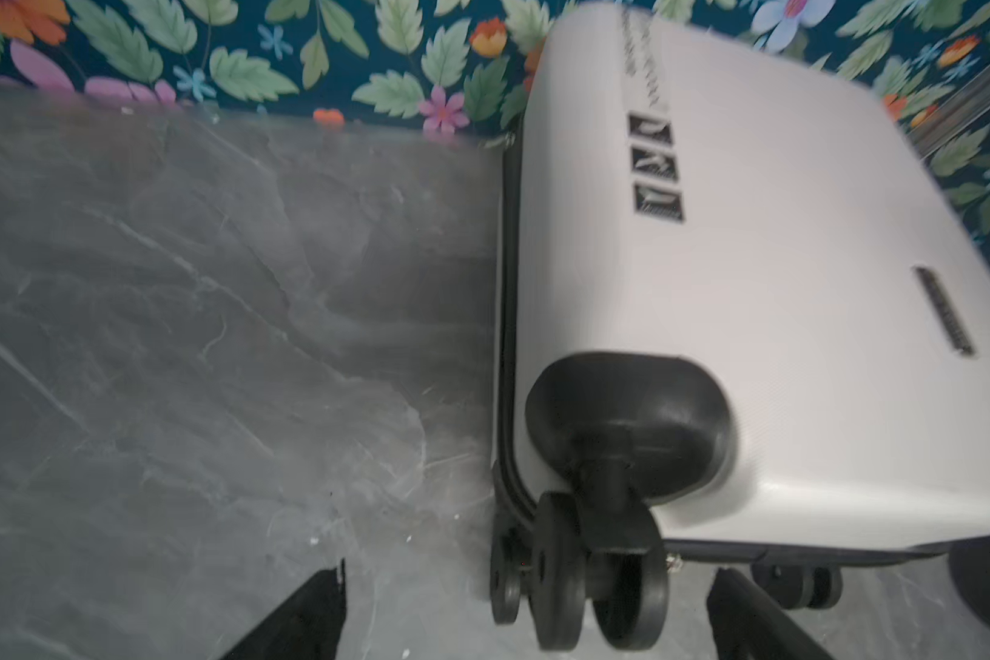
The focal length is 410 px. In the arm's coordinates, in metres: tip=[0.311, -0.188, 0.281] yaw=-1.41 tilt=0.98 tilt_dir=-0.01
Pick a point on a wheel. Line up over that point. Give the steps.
Wheel: pixel (557, 552)
Where the gripper would land: (448, 596)
Gap right in the image ≈ 0.022 m
Gap up in the image ≈ 0.012 m
Image right, in the arm's axes = (cos(yaw), sin(yaw)) = (cos(-1.41), sin(-1.41)) = (0.160, -0.987)
Image up, in the arm's axes = (-sin(yaw), cos(yaw)) = (0.987, 0.160)
Move = gap right · image right + gap up · image up = 0.022 · (0.160, -0.987) + 0.012 · (0.987, 0.160) = (0.015, -0.020) m
Goal = tip + move = (0.311, -0.188) + (0.015, -0.020) = (0.326, -0.208) m
Length of the move = √(0.015² + (-0.020)²) = 0.025 m
Lined up before the move (within 0.02 m)? 0.025 ≥ 0.02, so no
